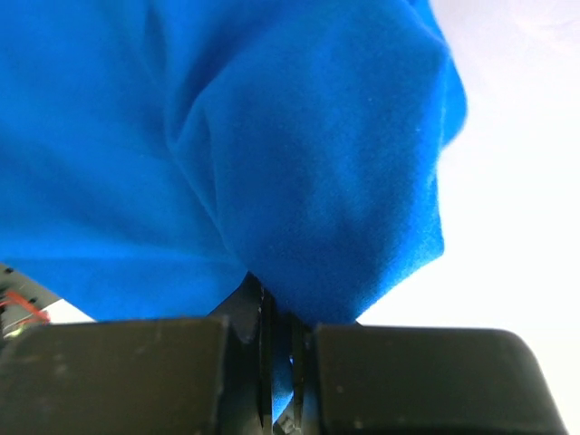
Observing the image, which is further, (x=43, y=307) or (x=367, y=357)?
(x=43, y=307)

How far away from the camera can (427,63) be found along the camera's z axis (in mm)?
113

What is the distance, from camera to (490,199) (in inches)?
9.80

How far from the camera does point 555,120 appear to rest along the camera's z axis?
0.687 feet

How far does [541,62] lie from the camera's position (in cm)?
19.1

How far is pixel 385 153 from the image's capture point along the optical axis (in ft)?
0.357

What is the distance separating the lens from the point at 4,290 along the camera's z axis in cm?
30.3

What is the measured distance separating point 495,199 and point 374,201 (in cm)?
18.6

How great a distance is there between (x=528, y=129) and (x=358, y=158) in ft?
0.552

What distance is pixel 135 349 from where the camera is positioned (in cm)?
3.3

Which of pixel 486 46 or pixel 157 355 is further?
pixel 486 46

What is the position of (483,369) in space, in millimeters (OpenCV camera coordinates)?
(17, 14, 31)

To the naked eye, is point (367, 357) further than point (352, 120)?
No

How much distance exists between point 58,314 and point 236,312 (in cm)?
33.8

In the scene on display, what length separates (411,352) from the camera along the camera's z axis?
0.033 m

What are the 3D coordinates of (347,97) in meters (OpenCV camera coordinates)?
(0.018, -0.038, 0.113)
